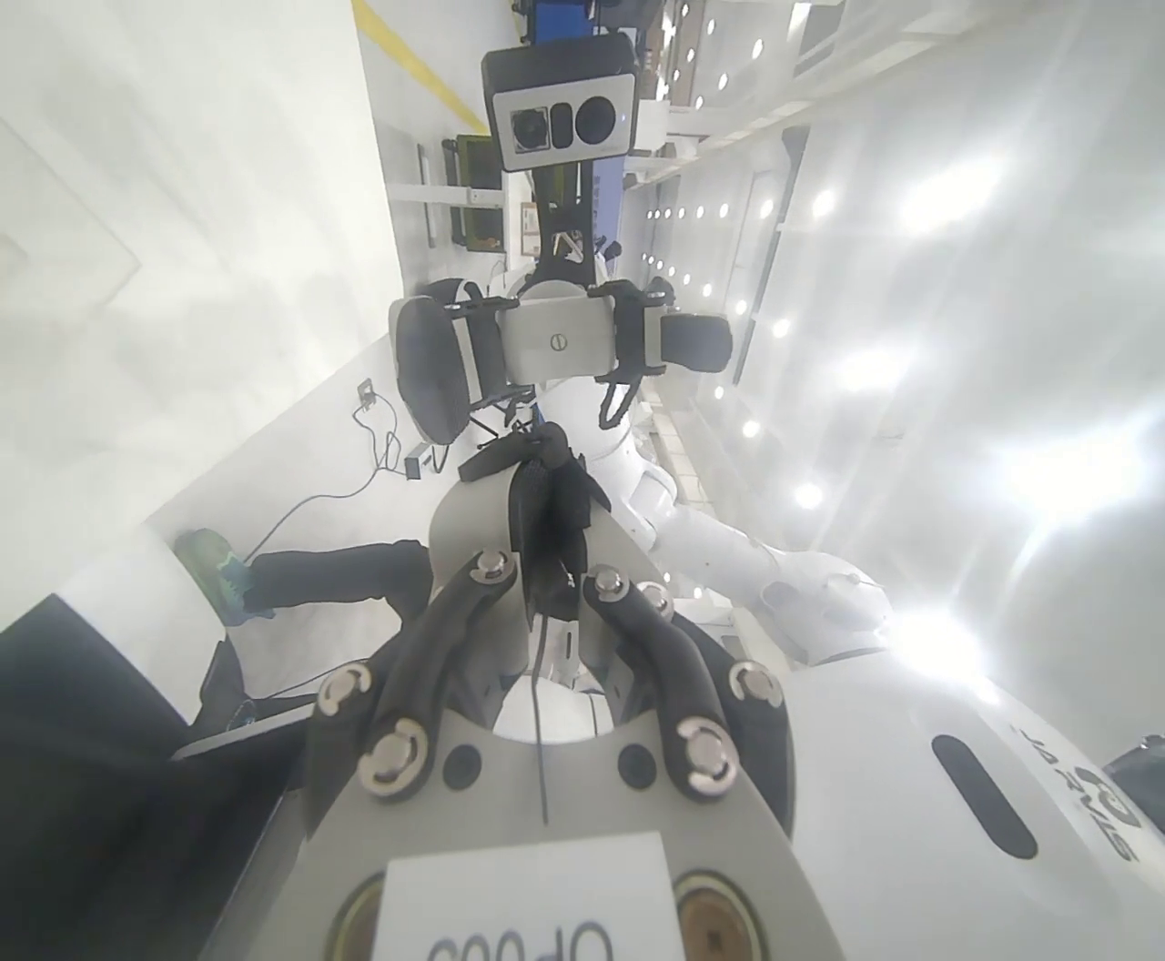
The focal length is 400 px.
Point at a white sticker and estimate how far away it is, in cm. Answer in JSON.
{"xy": [596, 899], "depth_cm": 4.7}
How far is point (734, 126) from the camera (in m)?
5.121
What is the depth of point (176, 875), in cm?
42.3
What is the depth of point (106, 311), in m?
0.198
